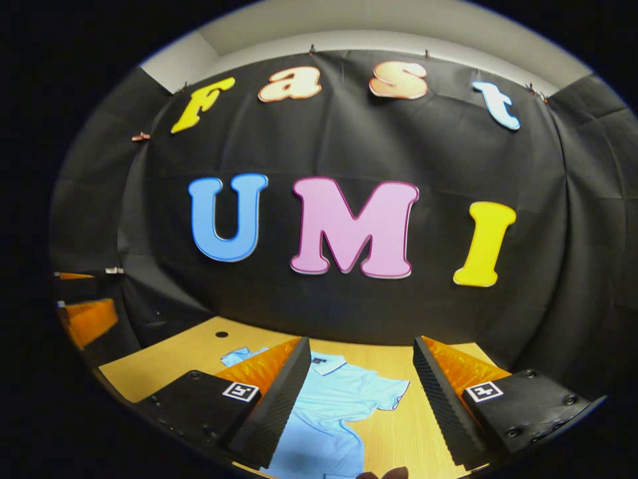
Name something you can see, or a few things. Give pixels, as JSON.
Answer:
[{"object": "table", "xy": [155, 362]}]

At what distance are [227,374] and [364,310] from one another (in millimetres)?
612

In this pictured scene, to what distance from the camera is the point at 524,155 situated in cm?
43.7

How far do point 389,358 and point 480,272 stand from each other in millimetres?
440

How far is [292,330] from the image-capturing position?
0.738m

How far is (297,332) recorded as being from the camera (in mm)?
735

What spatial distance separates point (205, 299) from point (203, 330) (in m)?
0.147

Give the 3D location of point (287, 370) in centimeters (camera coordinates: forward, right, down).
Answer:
(9.1, -2.0, 7.6)

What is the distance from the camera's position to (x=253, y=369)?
0.296 feet

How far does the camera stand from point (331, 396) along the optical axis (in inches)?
15.54

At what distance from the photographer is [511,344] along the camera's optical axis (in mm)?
496

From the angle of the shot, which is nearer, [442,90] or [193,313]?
[442,90]

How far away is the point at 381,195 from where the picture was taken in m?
0.570

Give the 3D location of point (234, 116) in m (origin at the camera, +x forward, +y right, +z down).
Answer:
(0.622, -0.342, -0.508)

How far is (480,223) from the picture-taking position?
0.511 metres

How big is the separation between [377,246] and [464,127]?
1.809ft

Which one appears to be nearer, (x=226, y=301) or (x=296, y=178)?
(x=296, y=178)
